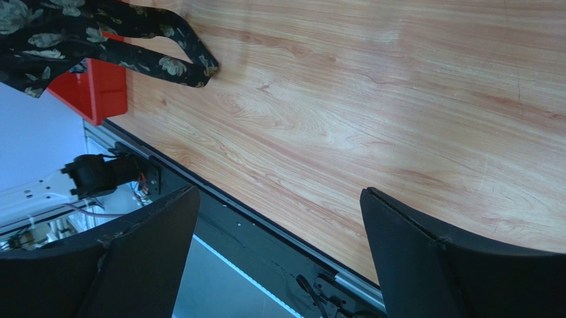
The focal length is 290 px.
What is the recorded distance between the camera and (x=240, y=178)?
19.09 inches

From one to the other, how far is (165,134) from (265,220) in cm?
28.8

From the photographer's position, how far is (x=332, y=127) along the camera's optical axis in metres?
0.355

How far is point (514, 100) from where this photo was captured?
242 millimetres

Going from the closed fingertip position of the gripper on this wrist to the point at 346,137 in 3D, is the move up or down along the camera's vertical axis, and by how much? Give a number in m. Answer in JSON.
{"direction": "up", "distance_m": 0.042}

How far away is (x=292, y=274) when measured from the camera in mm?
462

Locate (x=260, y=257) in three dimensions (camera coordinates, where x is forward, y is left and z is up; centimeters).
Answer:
(50.1, 3.3, -17.5)

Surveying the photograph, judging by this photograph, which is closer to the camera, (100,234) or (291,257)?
(100,234)

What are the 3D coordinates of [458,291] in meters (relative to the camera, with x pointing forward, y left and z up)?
(0.067, -0.042, -0.032)

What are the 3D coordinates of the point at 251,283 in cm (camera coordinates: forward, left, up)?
(53.7, 5.3, -23.8)

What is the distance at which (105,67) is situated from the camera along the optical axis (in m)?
0.584

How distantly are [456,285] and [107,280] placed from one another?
0.087m

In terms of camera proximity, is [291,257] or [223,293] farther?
[223,293]

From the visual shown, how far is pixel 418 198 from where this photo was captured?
1.027 feet

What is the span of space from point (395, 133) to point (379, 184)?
64 mm

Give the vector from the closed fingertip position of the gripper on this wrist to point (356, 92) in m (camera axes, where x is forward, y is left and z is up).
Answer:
(0.176, -0.089, 0.092)

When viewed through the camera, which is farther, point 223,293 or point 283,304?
point 223,293

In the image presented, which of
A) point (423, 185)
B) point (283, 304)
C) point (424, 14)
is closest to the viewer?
point (424, 14)

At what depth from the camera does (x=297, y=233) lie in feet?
1.438

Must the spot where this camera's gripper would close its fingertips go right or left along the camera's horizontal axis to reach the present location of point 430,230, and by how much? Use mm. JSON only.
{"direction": "right", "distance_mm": 46}

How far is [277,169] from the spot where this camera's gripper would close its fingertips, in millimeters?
280

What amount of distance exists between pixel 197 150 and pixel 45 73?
0.274 meters

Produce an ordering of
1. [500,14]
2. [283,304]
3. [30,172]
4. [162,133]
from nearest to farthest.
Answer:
1. [500,14]
2. [283,304]
3. [162,133]
4. [30,172]

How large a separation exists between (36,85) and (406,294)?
37.1 centimetres

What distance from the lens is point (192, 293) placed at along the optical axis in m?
0.698

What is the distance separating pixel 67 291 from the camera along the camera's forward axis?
60 mm

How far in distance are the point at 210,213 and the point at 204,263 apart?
138 millimetres
